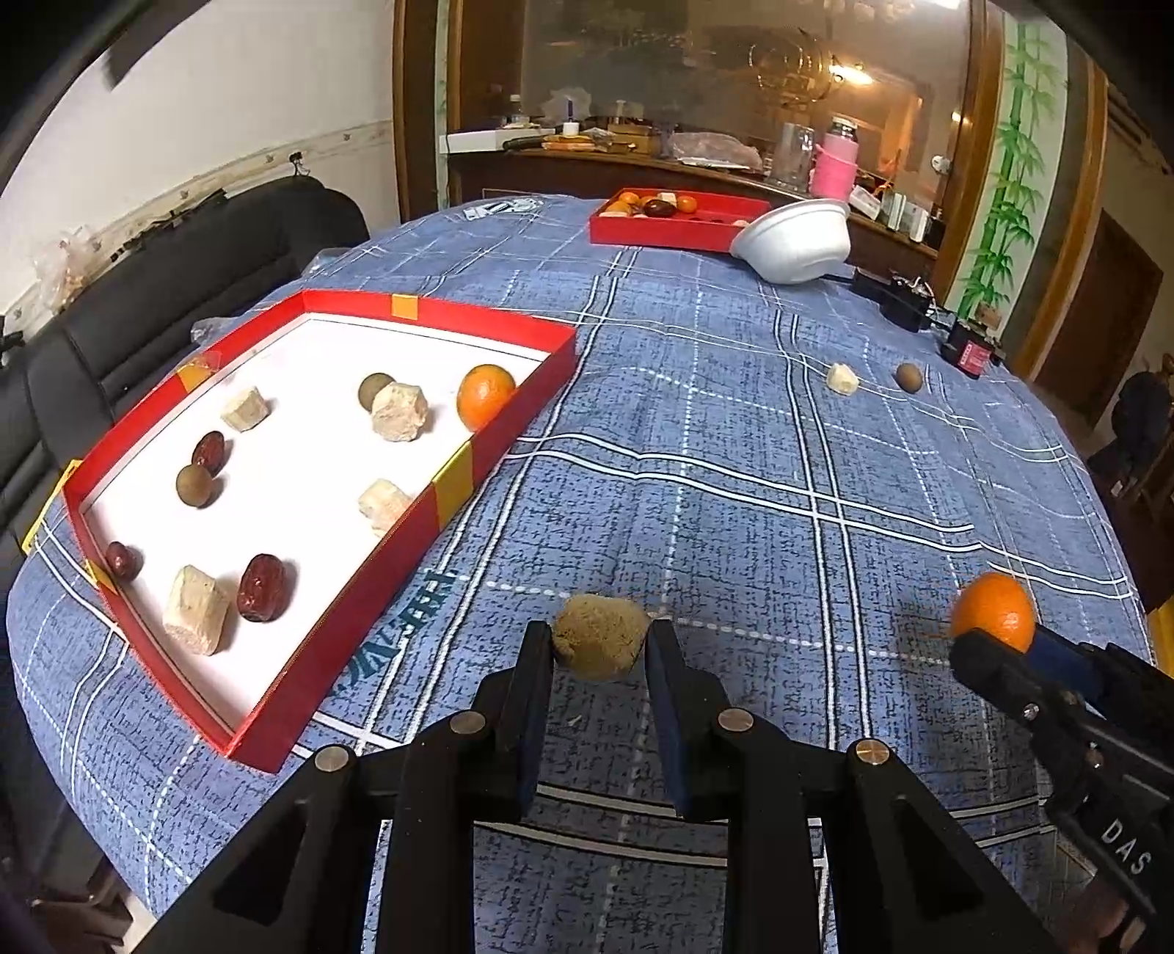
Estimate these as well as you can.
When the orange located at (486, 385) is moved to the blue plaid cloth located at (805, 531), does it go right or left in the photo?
right

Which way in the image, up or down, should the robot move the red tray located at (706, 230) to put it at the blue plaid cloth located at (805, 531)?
down

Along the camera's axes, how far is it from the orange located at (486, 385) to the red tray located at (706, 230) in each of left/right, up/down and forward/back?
right: 17.8 cm, then up: 26.5 cm, then forward: 22.3 cm

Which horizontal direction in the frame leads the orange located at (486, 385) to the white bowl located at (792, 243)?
right

